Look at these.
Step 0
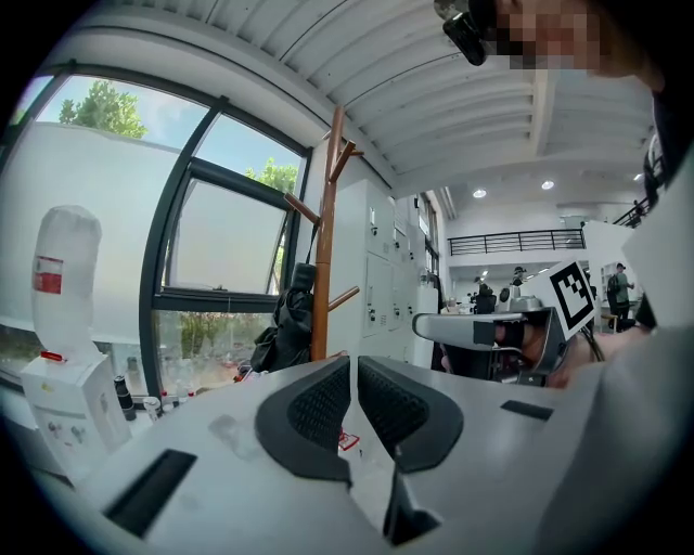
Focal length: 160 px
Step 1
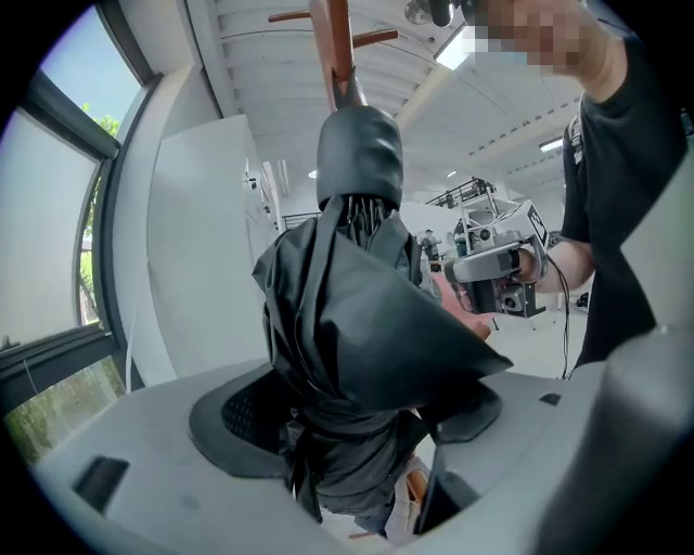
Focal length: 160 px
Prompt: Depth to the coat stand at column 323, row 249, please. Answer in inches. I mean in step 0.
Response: 12.5

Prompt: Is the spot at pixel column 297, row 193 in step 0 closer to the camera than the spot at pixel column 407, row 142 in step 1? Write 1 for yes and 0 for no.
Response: 1

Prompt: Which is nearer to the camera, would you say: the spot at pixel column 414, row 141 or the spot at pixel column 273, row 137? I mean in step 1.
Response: spot at pixel column 273, row 137

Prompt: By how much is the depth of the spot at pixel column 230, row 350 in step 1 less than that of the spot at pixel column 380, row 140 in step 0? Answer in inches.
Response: 45.1

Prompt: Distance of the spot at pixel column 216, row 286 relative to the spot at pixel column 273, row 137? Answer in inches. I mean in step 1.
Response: 85.0

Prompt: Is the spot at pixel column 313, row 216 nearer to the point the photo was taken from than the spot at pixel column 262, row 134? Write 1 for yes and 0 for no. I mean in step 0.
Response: 1

